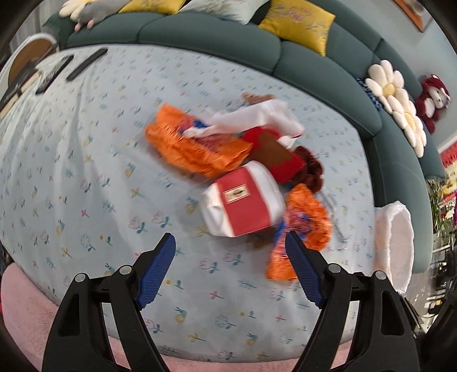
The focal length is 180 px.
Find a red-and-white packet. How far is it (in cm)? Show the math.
Location: (243, 202)
Opposite edges: (205, 223), (277, 185)
Size in the image = √((277 − 205)² + (223 − 185)²) = 81 px
Physical size ≈ 9.9 cm
Distance = focal length × physical size / size in the image = 180 × 9.9 / 81 = 22.0 cm
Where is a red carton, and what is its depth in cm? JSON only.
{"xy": [276, 154], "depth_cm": 24.1}
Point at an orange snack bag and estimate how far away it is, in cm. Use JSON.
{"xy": [197, 146], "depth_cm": 23.6}
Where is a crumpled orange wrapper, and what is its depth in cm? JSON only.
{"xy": [307, 217], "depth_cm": 20.4}
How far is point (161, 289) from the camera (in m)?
0.169
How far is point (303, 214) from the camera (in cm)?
20.3
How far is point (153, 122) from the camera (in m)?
0.253
